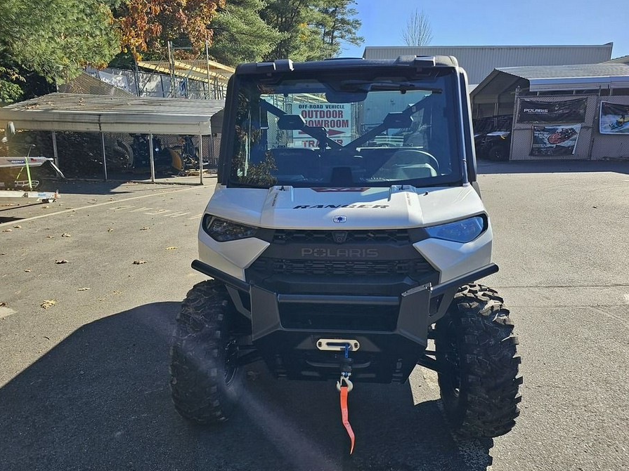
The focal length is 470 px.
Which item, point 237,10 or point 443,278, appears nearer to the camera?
point 443,278

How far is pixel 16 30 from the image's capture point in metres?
11.0

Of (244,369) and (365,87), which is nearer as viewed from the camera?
(365,87)

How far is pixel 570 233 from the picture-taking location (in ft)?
27.6

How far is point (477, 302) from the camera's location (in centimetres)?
281

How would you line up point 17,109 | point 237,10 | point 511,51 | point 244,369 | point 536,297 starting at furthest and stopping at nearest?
point 511,51
point 237,10
point 17,109
point 536,297
point 244,369

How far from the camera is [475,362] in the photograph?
265 cm

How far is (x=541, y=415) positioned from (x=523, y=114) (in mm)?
20138

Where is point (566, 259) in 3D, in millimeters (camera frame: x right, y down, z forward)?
(3693, 350, 6894)

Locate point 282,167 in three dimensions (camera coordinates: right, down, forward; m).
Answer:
(-0.22, -0.47, 3.25)

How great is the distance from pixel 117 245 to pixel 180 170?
1180cm

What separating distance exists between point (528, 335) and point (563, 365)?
579mm

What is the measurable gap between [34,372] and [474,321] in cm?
347

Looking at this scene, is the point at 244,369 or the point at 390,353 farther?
the point at 244,369

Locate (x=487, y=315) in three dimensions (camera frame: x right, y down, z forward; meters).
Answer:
(1.00, 0.47, 2.74)

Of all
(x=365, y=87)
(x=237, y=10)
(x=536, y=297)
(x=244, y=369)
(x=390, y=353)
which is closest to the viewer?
(x=390, y=353)

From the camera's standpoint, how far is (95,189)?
579 inches

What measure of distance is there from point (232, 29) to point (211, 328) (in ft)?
93.7

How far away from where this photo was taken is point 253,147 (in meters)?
3.34

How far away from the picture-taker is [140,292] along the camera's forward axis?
5.65m

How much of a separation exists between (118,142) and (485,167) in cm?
1535

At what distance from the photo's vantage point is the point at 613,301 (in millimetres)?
5272

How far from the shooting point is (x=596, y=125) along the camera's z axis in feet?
67.7
